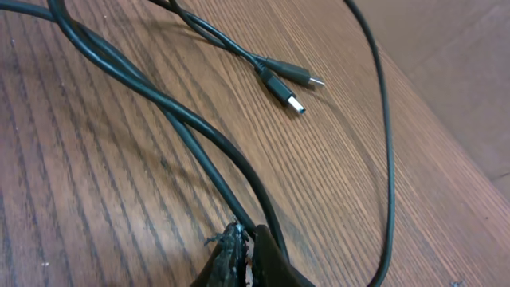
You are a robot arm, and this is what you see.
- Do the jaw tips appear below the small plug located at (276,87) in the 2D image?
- Yes.
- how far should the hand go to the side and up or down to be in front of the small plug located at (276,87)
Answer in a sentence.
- Aligning the claw with the small plug located at (276,87) in the gripper's own frame takes 16mm right and 31mm up.
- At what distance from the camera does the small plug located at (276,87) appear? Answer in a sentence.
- The small plug located at (276,87) lies at roughly 182mm from the camera.
